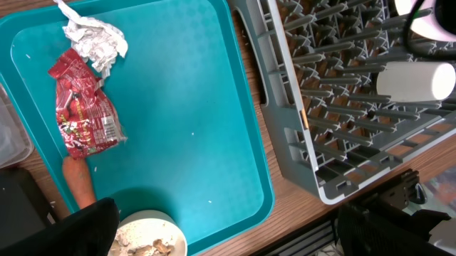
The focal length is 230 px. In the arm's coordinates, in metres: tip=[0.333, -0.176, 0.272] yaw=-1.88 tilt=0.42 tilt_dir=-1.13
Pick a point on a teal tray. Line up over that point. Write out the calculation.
Teal tray: pixel (186, 171)
Spot straight below the gripper: (171, 120)
Gap right in the image ~ 0.021 m
Gap up in the image ~ -0.083 m
Image right, in the arm's axes = (cos(yaw), sin(yaw)) = (cos(-1.88), sin(-1.88)) = (-0.304, -0.953)
Image up, in the arm's axes = (-sin(yaw), cos(yaw)) = (0.953, -0.304)
Move = gap right * image right + gap up * image up = 0.021 * (-0.304, -0.953) + (-0.083) * (0.953, -0.304) = (-0.085, 0.005) m
Target = tip + move = (0.333, -0.176) + (-0.085, 0.005) = (0.248, -0.171) m
Length of the move = sqrt((-0.085)**2 + 0.005**2) = 0.085 m
Lined up already (within 0.02 m)? 0.085 >= 0.02, so no
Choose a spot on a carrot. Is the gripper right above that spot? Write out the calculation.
Carrot: pixel (76, 173)
Spot straight below the gripper: (171, 120)
Gap right in the image ~ -0.126 m
Gap up in the image ~ -0.065 m
Image right, in the arm's axes = (cos(yaw), sin(yaw)) = (cos(-1.88), sin(-1.88)) = (-0.304, -0.953)
Image up, in the arm's axes = (-sin(yaw), cos(yaw)) = (0.953, -0.304)
Move = gap right * image right + gap up * image up = -0.126 * (-0.304, -0.953) + (-0.065) * (0.953, -0.304) = (-0.024, 0.140) m
Target = tip + move = (0.333, -0.176) + (-0.024, 0.140) = (0.309, -0.036) m
Length of the move = sqrt((-0.024)**2 + 0.140**2) = 0.142 m
Lined up (within 0.02 m)? 0.142 >= 0.02, so no
